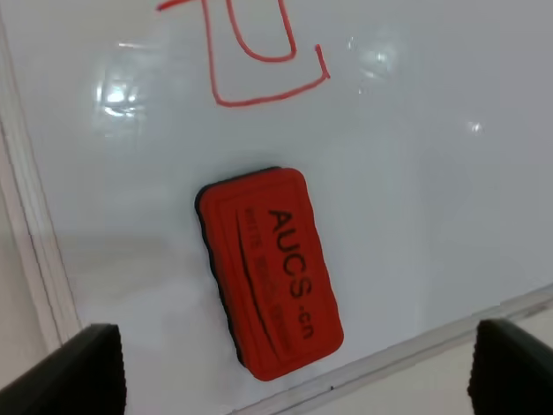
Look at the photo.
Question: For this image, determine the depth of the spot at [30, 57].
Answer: 9.5 inches

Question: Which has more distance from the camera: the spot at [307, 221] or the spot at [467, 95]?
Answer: the spot at [467, 95]

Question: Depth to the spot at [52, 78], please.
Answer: 9.7 inches

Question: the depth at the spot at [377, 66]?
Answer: 11.9 inches

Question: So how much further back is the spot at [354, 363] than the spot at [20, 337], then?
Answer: 2.7 inches

